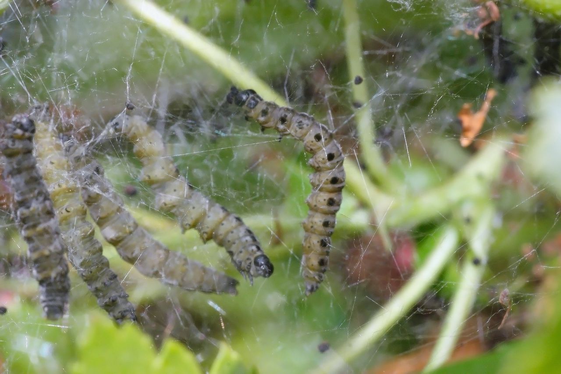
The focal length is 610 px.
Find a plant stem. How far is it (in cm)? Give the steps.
Position in the image: (464, 289)
Opposite edges: (435, 368), (491, 205)
Size in the image = sqrt((491 - 435)^2 + (368 - 205)^2) = 172 px
Physical size ≈ 1.5 cm
Depth = focal length * physical size / size in the image = 610 * 1.5 / 172 = 5.3 cm
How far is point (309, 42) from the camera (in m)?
0.054
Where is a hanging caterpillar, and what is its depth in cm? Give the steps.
Position in the image: (78, 226)
Opposite edges: (38, 108), (119, 322)
Size in the image = sqrt((119 - 38)^2 + (322 - 108)^2) = 229 px
Physical size ≈ 1.9 cm
Depth = focal length * physical size / size in the image = 610 * 1.9 / 229 = 5.1 cm
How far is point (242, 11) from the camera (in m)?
0.053
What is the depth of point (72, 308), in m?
0.050
